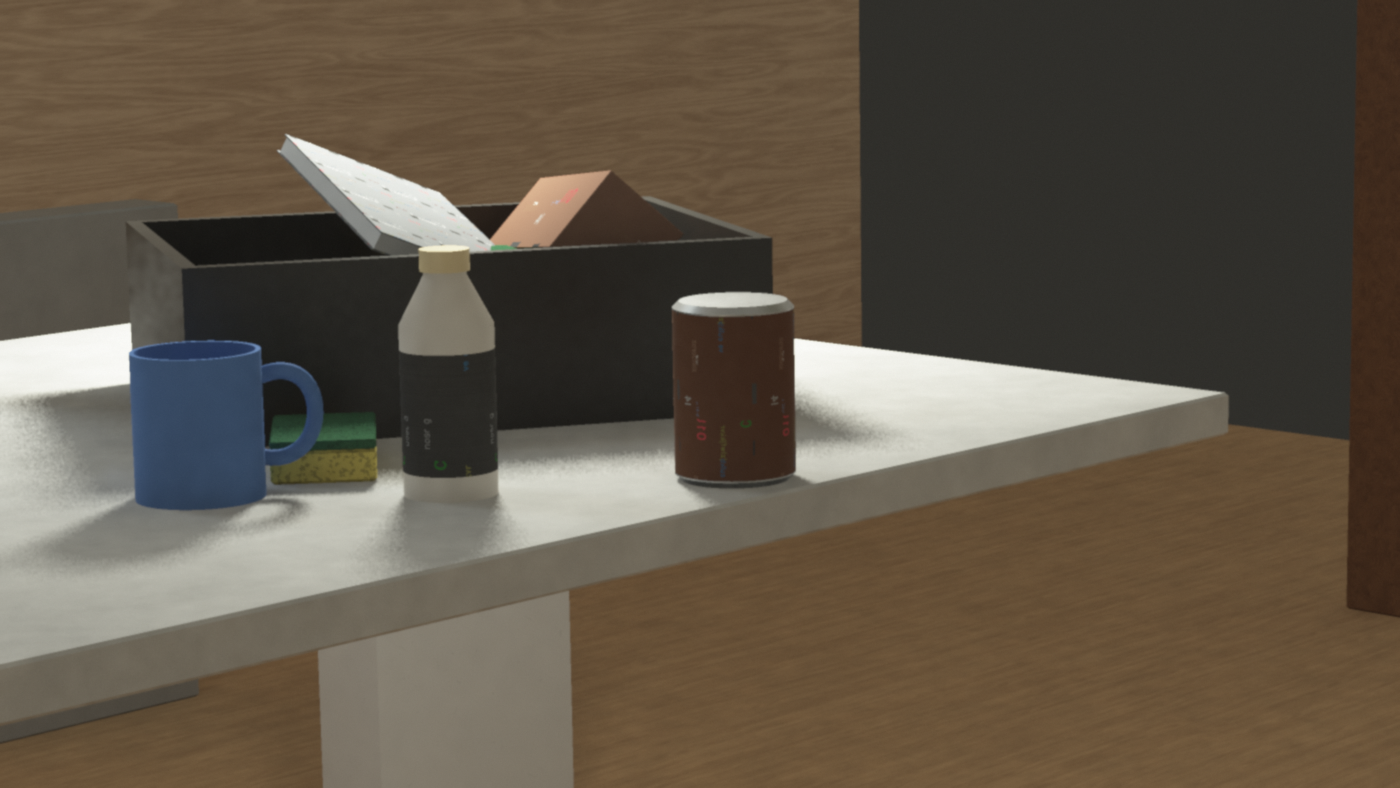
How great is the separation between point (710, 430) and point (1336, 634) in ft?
11.469

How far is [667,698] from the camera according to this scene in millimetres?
4859

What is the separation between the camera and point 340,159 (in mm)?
2248

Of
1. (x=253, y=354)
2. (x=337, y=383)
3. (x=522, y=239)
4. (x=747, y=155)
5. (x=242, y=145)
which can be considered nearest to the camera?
(x=253, y=354)

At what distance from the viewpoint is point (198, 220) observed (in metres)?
2.301

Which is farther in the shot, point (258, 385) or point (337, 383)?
point (337, 383)

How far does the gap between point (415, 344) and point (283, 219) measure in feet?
1.660

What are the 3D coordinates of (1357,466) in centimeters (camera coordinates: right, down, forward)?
(111.5, 12.3, 531.3)

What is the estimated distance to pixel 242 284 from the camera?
202.6cm

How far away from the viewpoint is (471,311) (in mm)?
1848

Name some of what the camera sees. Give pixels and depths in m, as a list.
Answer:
- can [734, 390]: 1.869 m
- sponge [330, 451]: 1.917 m

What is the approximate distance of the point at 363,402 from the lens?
2.062m

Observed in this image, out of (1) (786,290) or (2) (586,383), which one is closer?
(2) (586,383)

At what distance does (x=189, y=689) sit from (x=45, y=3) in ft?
4.324

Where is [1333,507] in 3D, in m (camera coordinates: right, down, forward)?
(1.255, 0.225, 6.205)

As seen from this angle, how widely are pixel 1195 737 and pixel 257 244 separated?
258.3 cm

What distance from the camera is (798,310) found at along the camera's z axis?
23.824 ft

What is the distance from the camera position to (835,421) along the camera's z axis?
6.908ft
